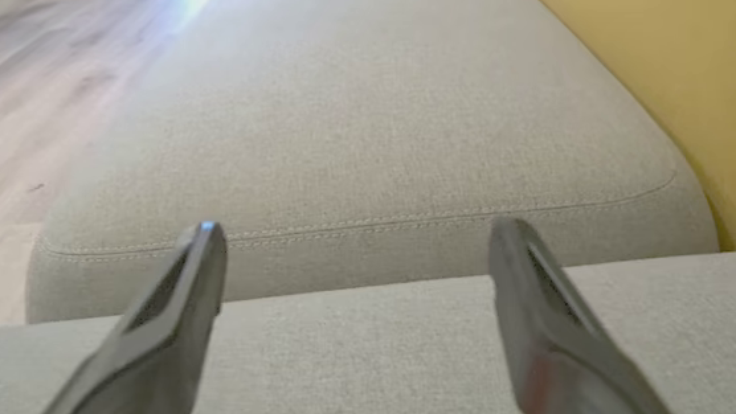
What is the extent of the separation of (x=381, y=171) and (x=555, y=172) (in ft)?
0.430

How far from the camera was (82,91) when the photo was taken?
70.96 inches

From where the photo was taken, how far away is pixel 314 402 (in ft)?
0.934

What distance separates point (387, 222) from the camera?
48.3 cm

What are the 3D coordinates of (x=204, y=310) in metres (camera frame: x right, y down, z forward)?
(-0.025, 0.015, 0.097)

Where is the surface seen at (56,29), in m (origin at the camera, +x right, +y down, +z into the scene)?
(-1.216, -0.692, 2.476)

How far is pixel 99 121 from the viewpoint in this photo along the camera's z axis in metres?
1.614

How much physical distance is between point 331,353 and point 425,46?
0.475 metres

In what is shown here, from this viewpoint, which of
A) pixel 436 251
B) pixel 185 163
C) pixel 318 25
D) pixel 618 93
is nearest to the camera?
pixel 436 251

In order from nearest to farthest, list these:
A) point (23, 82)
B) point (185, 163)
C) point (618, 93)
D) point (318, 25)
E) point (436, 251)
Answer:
point (436, 251)
point (185, 163)
point (618, 93)
point (318, 25)
point (23, 82)

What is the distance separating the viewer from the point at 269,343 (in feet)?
1.080

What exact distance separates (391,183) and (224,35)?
1.491ft

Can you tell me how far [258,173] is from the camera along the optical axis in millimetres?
524

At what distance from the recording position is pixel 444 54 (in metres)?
0.688

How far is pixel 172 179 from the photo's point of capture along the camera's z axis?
1.747 feet

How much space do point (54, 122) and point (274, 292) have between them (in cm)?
139.0

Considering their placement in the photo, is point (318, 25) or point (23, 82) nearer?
point (318, 25)

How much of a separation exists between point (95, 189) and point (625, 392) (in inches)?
21.05

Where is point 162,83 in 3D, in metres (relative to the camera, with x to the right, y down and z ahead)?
(-0.233, -0.139, 0.724)

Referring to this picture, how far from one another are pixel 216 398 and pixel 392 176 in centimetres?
25.3

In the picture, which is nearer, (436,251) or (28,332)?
(28,332)

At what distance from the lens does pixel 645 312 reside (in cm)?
32.2
